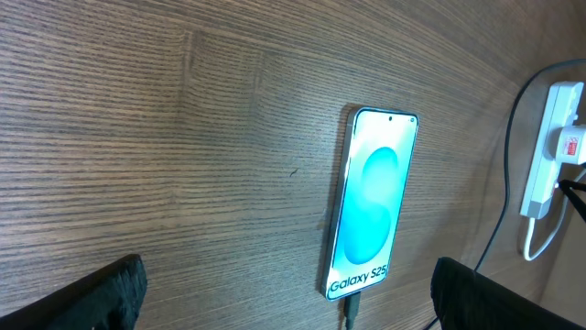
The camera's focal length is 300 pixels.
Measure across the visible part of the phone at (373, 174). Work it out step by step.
True size ≈ 14.4 cm
Endpoints: (354, 292), (384, 110)
Size in pixels = √((384 − 354)² + (292 − 110)²) = 184 px
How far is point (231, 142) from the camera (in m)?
0.154
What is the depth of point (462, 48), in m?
0.257
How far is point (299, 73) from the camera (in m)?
0.168
